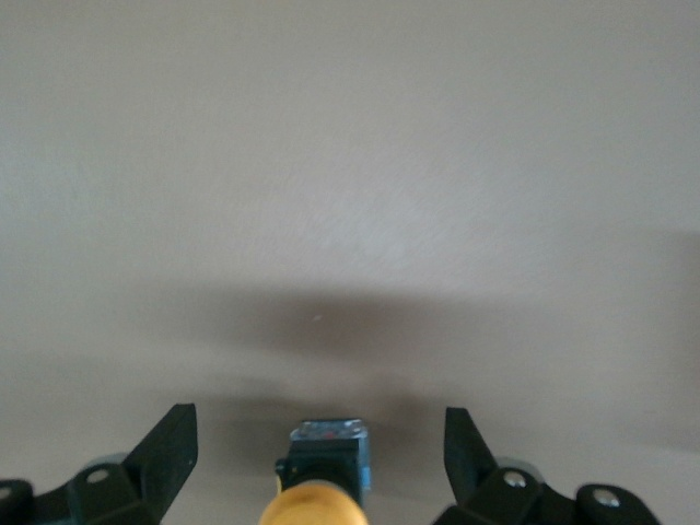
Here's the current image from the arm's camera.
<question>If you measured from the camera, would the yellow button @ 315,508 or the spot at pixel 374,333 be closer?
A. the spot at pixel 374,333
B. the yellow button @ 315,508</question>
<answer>B</answer>
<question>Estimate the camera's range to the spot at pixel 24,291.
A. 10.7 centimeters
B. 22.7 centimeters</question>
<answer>B</answer>
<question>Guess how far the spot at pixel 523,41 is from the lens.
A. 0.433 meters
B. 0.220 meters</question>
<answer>B</answer>
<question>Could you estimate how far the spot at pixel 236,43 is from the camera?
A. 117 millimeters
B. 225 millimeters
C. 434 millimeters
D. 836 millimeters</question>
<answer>B</answer>
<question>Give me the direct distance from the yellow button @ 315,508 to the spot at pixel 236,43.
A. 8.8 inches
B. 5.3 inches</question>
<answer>A</answer>
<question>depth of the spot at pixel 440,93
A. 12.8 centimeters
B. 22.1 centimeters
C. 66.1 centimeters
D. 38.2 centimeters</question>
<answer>B</answer>
